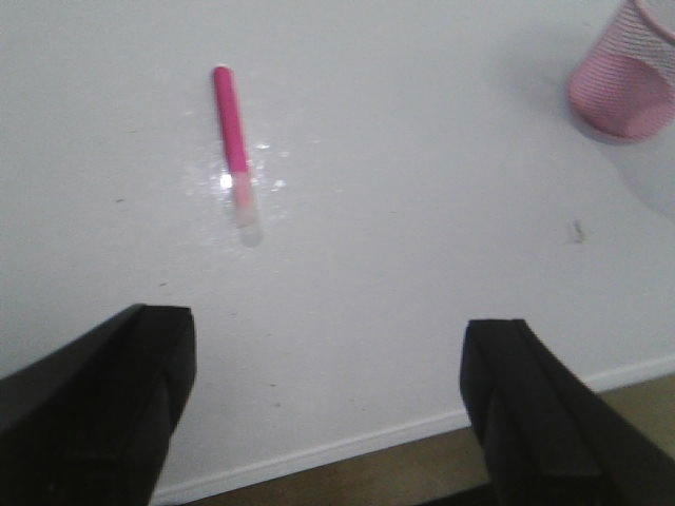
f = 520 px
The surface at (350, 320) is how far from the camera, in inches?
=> roughly 12.7 inches
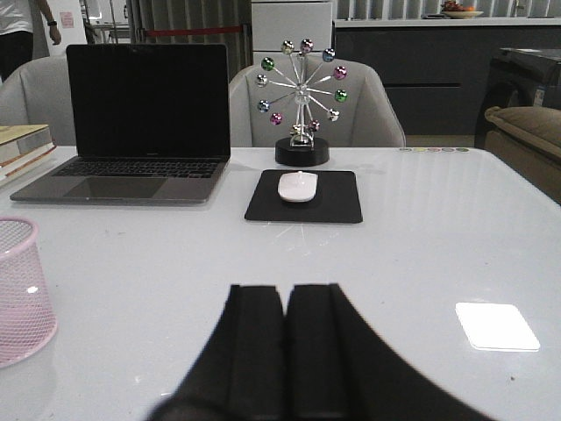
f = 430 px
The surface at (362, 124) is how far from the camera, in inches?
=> roughly 38.5 inches
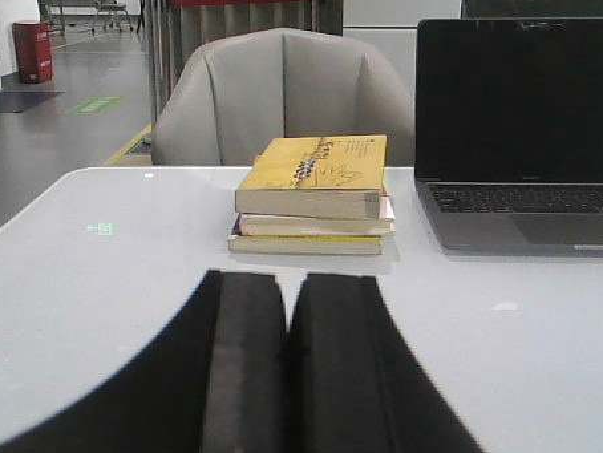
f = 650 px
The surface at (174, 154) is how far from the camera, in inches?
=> roughly 41.3 inches
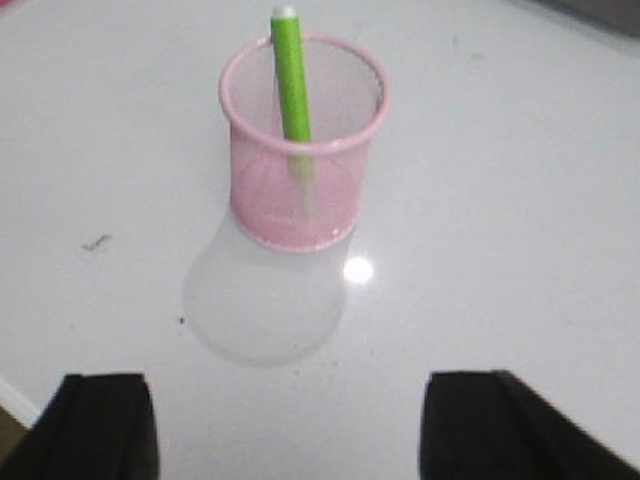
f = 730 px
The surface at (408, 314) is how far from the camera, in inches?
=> roughly 16.6 inches
